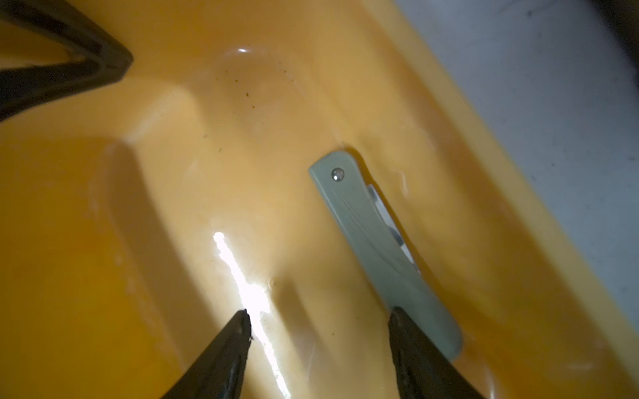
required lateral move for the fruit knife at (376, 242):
Right
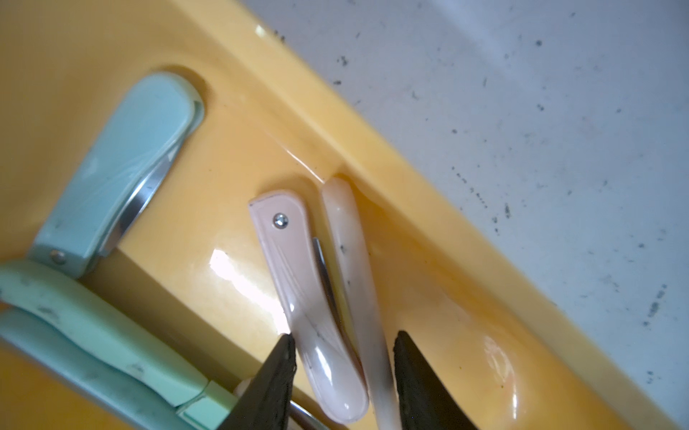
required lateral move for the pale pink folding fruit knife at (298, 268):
Left
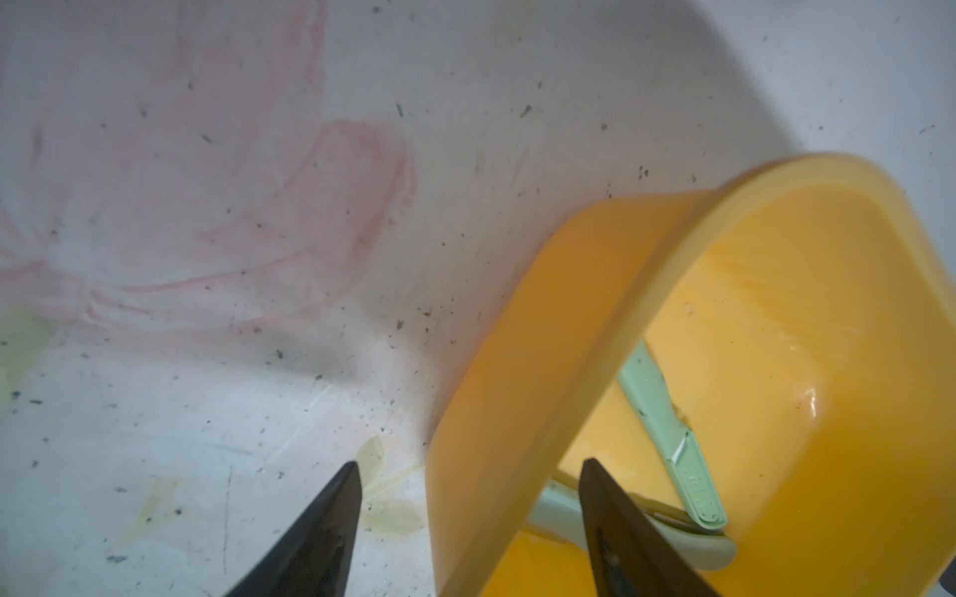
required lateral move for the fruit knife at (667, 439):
Right
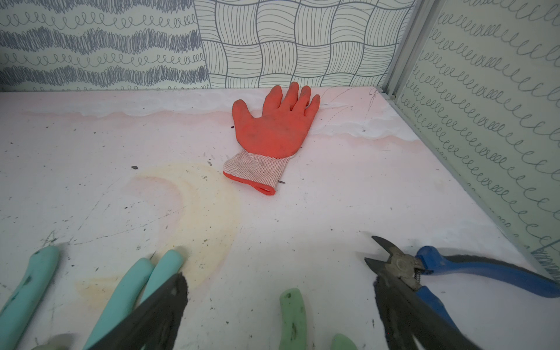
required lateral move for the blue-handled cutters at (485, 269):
Right
